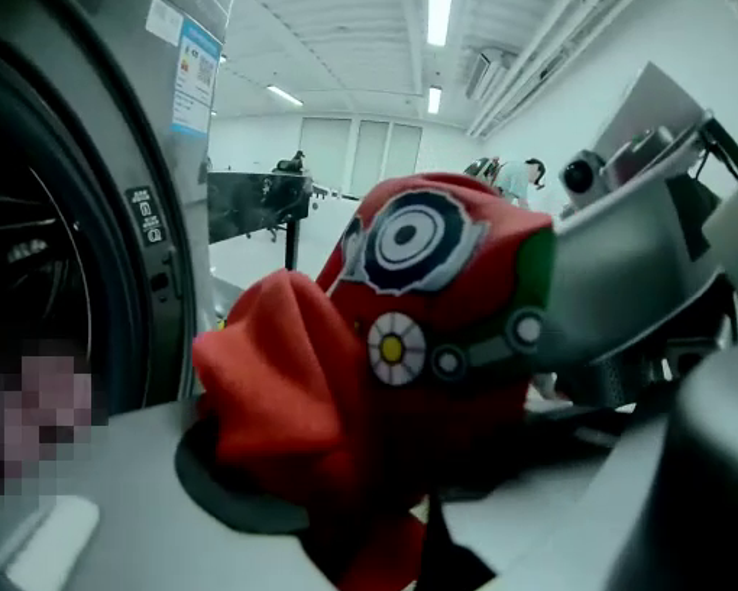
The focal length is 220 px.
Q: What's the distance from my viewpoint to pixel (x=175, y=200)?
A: Approximately 14.5 centimeters
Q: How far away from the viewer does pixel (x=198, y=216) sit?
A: Approximately 19.2 centimeters
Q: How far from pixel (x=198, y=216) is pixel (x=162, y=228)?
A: Approximately 5.2 centimeters
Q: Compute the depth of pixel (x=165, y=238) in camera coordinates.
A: Approximately 15.5 centimeters
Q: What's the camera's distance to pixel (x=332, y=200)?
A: Approximately 286.4 centimeters
